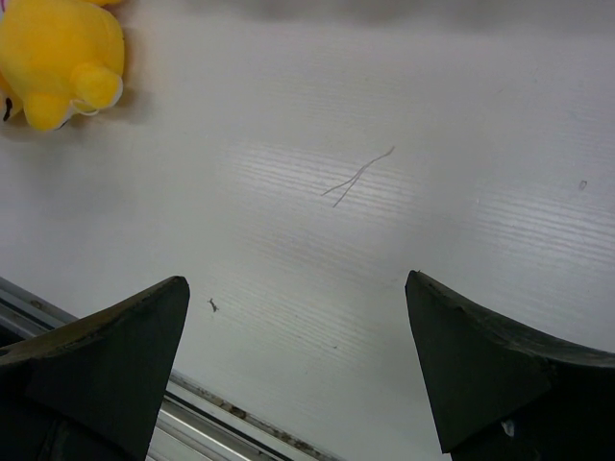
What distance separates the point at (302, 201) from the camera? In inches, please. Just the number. 12.1
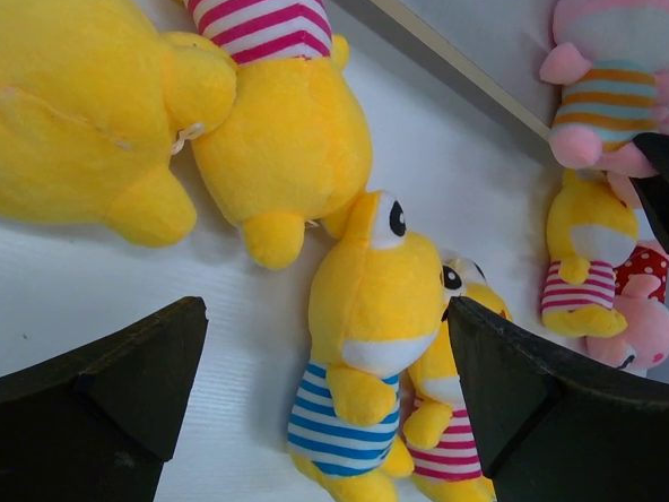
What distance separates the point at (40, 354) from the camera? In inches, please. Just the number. 9.3
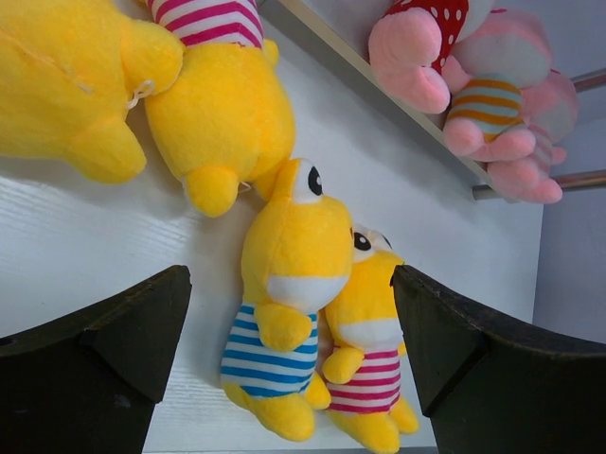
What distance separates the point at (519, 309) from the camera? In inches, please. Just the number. 27.6
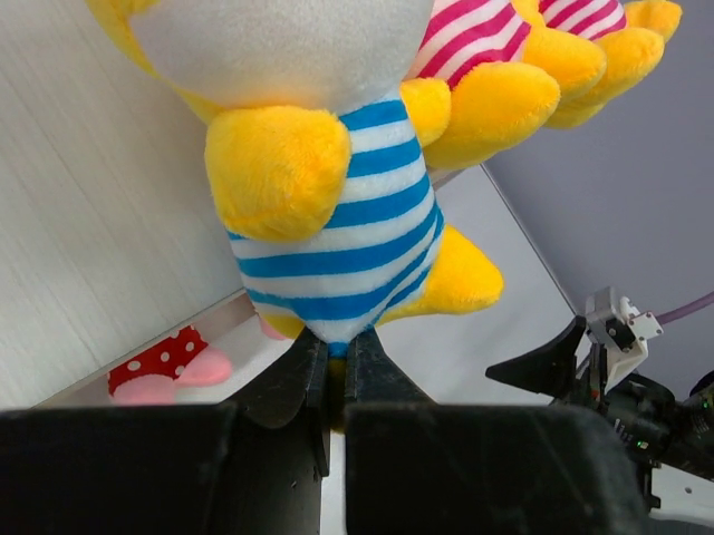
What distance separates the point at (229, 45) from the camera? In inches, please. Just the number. 3.2
